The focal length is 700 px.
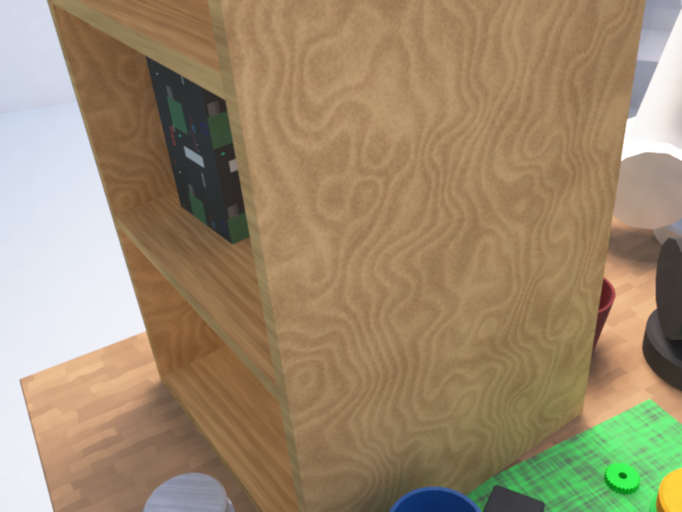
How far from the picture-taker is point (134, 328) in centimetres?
203.5

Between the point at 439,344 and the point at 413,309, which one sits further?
the point at 439,344

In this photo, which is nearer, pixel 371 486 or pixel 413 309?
pixel 413 309

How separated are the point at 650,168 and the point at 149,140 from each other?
54.5 cm

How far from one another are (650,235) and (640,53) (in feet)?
4.385

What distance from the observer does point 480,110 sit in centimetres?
42.2

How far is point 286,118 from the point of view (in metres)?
0.344

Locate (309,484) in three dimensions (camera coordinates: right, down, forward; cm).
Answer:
(-2.1, 15.5, 47.8)

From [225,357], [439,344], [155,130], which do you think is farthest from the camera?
[225,357]

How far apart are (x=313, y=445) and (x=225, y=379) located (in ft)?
0.987

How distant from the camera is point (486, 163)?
0.445m

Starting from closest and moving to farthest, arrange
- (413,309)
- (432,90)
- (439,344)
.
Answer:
1. (432,90)
2. (413,309)
3. (439,344)

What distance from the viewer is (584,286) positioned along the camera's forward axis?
58.3cm

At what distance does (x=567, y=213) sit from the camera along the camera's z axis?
52.3 cm

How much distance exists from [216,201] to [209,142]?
0.055 metres

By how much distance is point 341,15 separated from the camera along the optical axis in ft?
1.108

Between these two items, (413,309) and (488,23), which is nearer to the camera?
(488,23)

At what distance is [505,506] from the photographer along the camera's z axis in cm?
57.8

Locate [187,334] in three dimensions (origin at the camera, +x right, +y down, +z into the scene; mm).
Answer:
(-164, 84, 752)

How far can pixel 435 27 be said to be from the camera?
0.375 metres

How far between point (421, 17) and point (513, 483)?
16.84 inches

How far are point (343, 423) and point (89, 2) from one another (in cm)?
33.2

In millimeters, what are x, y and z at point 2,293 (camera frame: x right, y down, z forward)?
(-1073, 120, 2236)
